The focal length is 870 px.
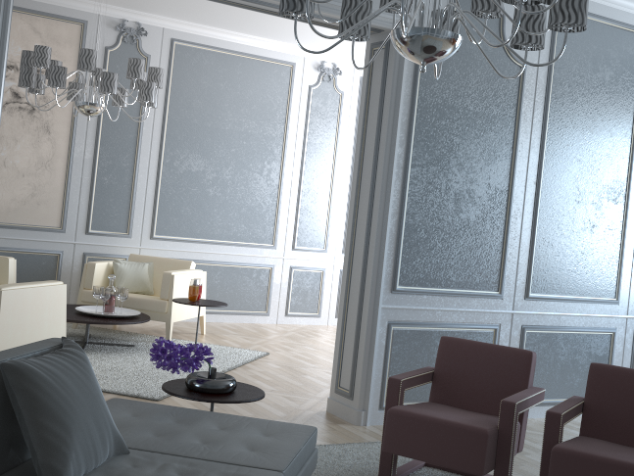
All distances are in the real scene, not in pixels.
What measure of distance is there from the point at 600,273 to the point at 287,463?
358 cm

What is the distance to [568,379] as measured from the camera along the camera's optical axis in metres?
5.59

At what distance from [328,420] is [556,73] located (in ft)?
8.28

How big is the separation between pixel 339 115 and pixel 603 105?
143 inches

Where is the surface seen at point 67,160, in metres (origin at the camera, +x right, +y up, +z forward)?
(-2.15, 0.67, 7.50)

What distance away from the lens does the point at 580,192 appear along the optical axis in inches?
217

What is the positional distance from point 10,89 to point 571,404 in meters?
5.47

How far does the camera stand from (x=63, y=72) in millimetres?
5738

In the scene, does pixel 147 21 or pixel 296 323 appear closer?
pixel 147 21

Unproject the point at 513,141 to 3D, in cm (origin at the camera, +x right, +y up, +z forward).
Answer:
(119, 58, 521)

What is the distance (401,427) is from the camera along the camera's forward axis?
3619 mm

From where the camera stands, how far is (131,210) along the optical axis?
7802 mm

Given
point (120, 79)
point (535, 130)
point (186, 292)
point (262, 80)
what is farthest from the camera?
point (262, 80)

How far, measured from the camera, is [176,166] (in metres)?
7.99

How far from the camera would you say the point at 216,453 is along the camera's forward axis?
2.71 meters

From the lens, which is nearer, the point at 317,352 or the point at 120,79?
the point at 317,352

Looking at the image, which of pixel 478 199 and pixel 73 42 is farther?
pixel 73 42

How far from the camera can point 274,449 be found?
2.84 metres

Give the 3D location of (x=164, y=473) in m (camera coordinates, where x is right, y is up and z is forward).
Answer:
(-0.43, -0.66, 2.48)

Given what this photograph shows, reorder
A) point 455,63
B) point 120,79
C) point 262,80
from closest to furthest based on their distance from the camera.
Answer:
point 455,63 < point 120,79 < point 262,80

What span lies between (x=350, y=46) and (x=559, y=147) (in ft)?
10.8

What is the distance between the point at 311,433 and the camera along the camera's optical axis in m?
3.08

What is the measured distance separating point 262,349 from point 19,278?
85.4 inches
